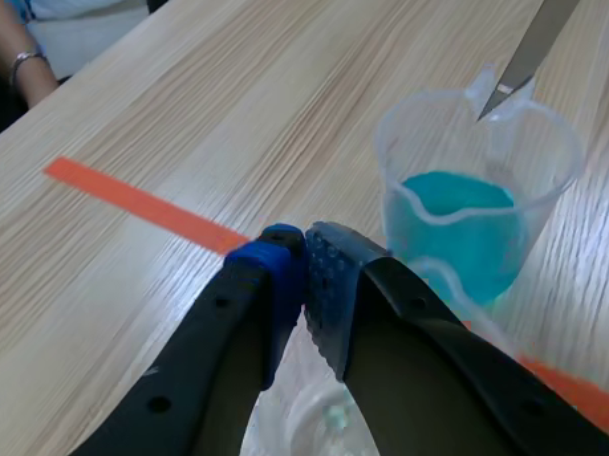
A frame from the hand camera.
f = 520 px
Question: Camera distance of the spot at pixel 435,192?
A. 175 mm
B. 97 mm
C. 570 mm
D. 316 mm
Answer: D. 316 mm

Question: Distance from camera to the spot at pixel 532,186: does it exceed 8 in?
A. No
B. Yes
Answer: B. Yes

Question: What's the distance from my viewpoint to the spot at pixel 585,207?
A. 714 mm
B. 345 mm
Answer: B. 345 mm

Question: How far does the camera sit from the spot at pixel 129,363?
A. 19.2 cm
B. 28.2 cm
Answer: B. 28.2 cm

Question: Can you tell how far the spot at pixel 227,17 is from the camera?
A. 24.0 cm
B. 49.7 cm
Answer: B. 49.7 cm

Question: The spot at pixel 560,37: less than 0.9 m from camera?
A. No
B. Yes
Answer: B. Yes

